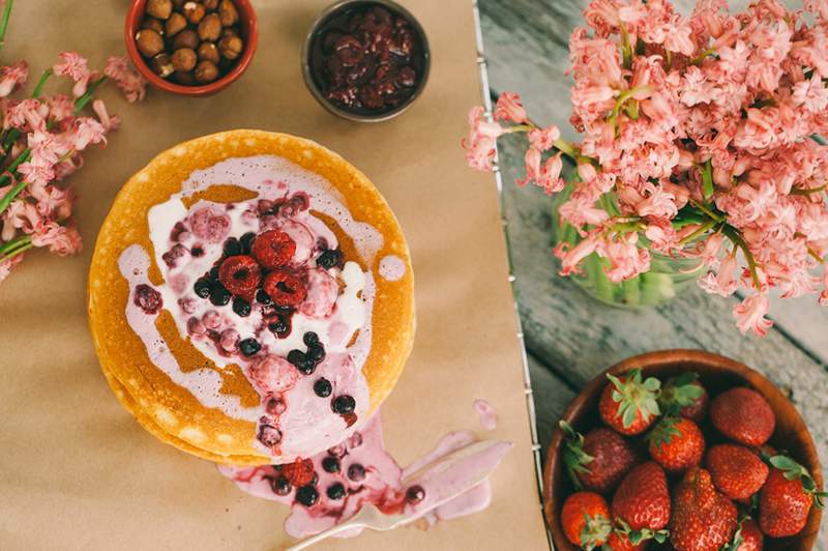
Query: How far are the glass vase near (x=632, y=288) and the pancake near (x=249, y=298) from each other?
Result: 23.6 cm.
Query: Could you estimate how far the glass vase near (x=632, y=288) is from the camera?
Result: 70.9 cm.
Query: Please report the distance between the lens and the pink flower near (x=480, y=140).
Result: 52.6 cm.
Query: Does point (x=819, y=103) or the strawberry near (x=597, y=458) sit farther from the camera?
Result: The strawberry near (x=597, y=458).
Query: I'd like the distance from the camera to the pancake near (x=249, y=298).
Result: 61.6 cm.
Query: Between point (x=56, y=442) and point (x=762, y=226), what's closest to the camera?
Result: Point (x=762, y=226).
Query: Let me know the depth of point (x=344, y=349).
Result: 63.8 cm.
